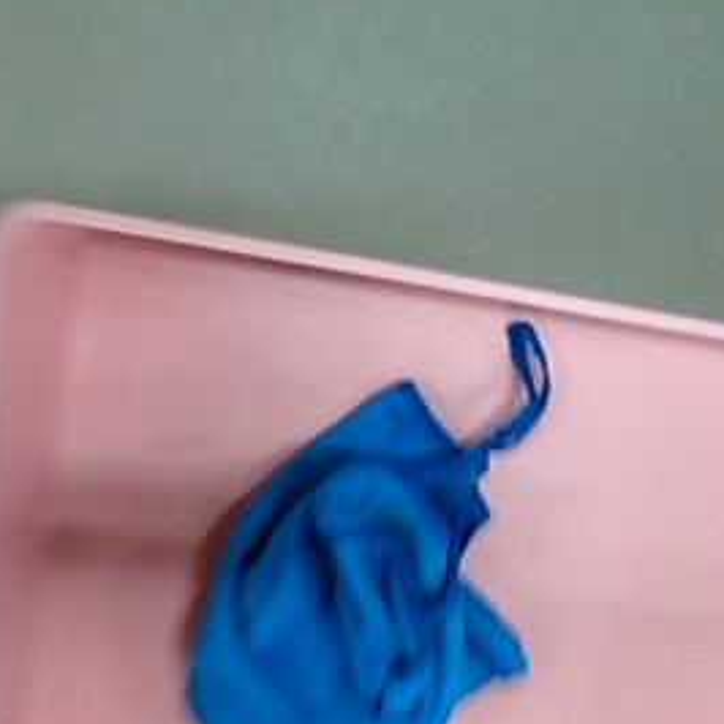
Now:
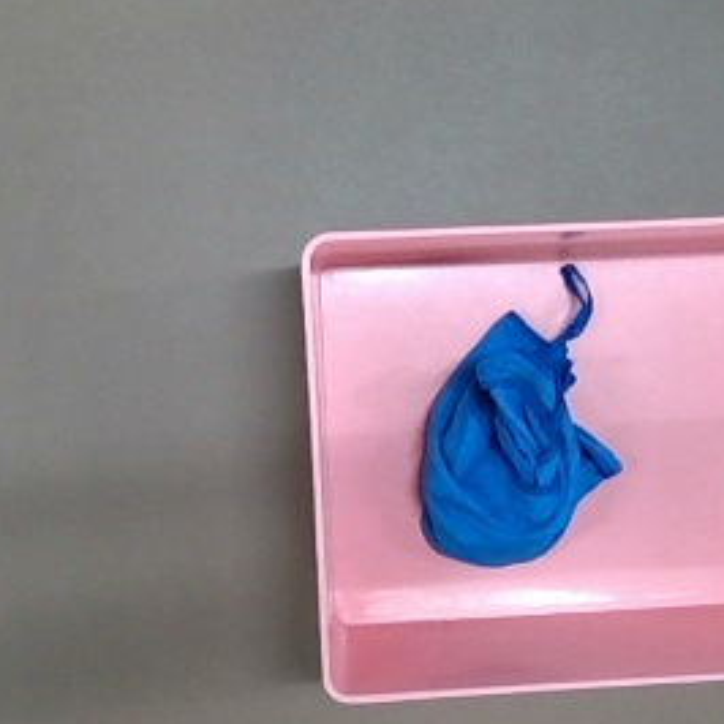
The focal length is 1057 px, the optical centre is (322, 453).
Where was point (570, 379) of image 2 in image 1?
[478, 523]
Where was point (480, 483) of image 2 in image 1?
[291, 661]
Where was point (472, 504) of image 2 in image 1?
[268, 701]
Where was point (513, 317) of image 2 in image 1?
[408, 391]
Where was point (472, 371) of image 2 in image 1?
[311, 485]
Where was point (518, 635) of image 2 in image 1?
out of view
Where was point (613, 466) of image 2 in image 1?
[515, 663]
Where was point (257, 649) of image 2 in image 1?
out of view
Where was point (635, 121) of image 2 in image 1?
[699, 96]
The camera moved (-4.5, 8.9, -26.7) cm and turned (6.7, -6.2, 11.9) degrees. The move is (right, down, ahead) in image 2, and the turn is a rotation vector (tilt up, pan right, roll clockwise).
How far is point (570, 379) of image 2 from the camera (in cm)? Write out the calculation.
Same point in image 1: (478, 523)
Lens distortion: small
Corrected for the turn = (478, 523) rotated by (-6.7, 6.2, -11.9) degrees = (624, 604)
Shift in y = 604 - 379 = 225 px
Pixels from centre = 604 - 453 = 151 px
Depth = (focal length × move down - pixels from centre × move ahead) / shift = (1057 × 8.9 - 151 × (-26.7)) / 225 = (9407.3 - (-4031.7)) / 225 = 13439 / 225 = 59.7 cm
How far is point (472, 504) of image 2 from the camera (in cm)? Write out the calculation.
Same point in image 1: (268, 701)
Lens distortion: small
Corrected for the turn = (268, 701) rotated by (-6.7, 6.2, -11.9) degrees = (449, 830)
Shift in y = 830 - 504 = 326 px
Pixels from centre = 830 - 453 = 377 px
Depth = (focal length × move down - pixels from centre × move ahead) / shift = (1057 × 8.9 - 377 × (-26.7)) / 326 = (9407.3 - (-10065.9)) / 326 = 19473.2 / 326 = 59.7 cm
